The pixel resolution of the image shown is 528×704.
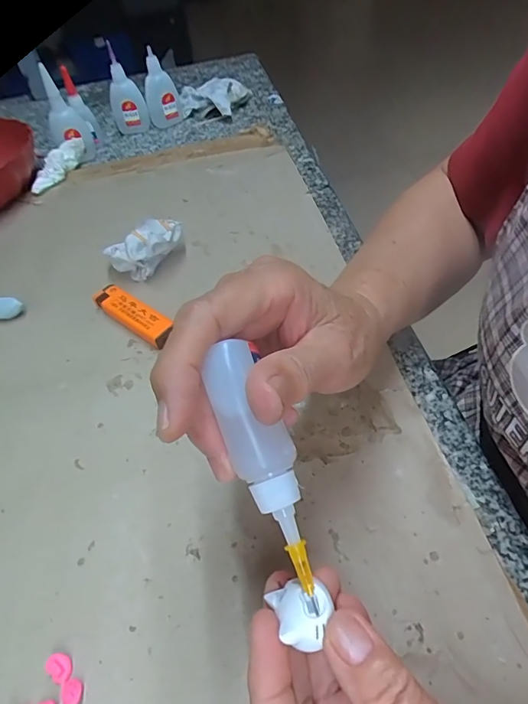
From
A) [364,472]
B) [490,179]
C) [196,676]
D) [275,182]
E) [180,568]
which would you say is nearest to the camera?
[196,676]

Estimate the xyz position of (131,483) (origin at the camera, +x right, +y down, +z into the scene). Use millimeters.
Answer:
(-78, 77, 257)

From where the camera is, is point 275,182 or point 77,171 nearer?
point 275,182

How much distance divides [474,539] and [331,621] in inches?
4.40

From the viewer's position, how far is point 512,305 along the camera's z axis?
210 mm

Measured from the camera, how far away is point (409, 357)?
30.7 cm

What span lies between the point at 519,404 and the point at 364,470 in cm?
8.9

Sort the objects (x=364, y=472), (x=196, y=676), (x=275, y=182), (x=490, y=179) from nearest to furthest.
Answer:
1. (x=196, y=676)
2. (x=364, y=472)
3. (x=490, y=179)
4. (x=275, y=182)

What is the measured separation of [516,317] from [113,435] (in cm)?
24.0

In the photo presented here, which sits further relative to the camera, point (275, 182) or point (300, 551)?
point (275, 182)

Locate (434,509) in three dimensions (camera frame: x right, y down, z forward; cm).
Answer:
(9.1, 8.4, 23.2)

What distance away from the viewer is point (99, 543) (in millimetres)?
236

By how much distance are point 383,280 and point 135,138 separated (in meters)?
0.503

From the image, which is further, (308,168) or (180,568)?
(308,168)

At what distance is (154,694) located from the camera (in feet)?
0.628

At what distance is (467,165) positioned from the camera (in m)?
0.310

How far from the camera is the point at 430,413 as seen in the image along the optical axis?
277mm

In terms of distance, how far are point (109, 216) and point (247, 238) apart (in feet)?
0.537

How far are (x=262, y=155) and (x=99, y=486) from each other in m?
0.406

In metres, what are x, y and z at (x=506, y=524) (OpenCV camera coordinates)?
(0.128, 0.091, 0.231)

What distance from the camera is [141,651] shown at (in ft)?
0.661

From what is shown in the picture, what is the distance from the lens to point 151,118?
608mm

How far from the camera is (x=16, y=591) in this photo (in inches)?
8.83
